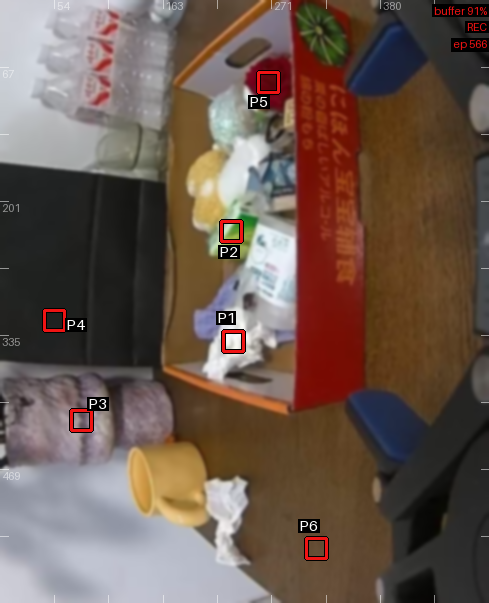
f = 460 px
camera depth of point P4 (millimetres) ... 560
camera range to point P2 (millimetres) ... 428
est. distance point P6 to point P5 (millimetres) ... 438
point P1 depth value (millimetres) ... 419
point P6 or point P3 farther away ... point P3
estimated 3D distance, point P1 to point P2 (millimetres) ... 101
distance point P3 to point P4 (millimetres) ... 135
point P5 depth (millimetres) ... 396
